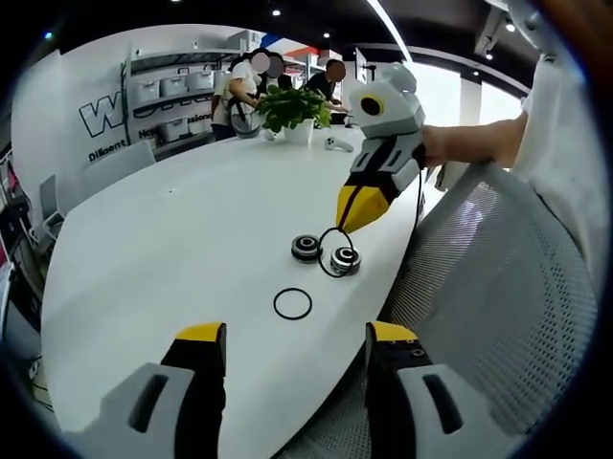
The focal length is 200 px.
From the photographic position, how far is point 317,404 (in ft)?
0.427

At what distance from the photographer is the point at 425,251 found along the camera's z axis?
29.4 centimetres

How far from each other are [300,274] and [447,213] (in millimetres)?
268

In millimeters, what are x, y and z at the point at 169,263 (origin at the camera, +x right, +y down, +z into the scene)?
(-210, 48, 266)

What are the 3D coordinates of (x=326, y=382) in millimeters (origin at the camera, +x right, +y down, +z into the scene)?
(21, 138, 148)

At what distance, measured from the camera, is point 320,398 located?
0.135 meters

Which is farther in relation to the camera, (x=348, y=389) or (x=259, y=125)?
(x=259, y=125)

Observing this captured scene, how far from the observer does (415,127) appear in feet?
0.541

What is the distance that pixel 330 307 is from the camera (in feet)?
0.716

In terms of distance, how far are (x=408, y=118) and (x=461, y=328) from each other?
0.215m

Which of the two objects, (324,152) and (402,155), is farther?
(324,152)

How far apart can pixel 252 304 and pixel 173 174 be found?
2.180 feet

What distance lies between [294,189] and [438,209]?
0.318 metres

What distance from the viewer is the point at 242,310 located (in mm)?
213

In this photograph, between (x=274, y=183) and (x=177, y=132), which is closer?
(x=274, y=183)

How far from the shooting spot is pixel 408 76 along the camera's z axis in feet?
0.461

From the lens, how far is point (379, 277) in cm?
25.3
